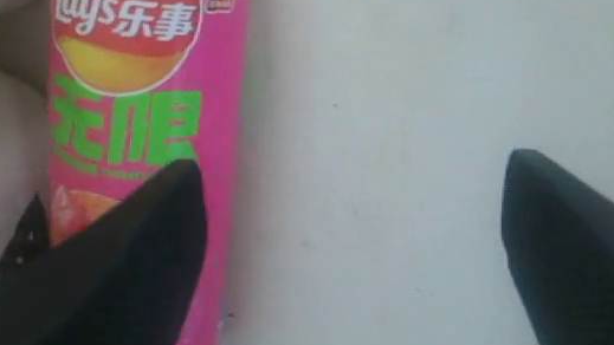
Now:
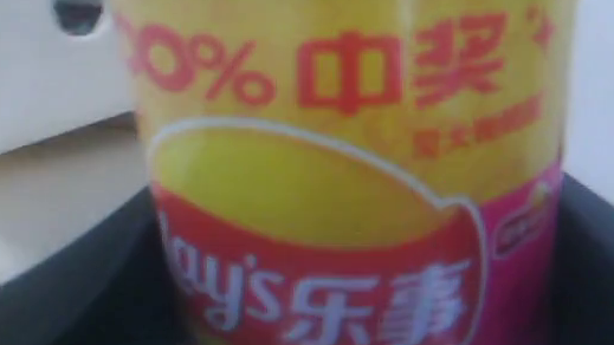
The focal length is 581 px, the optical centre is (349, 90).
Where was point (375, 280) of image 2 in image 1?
moved
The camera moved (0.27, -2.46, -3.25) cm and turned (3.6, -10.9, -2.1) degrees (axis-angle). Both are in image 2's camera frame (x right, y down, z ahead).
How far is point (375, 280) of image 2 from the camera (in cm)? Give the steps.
Match in image 1: it moved, so can't triangulate
Estimated depth ~ 7.5 cm
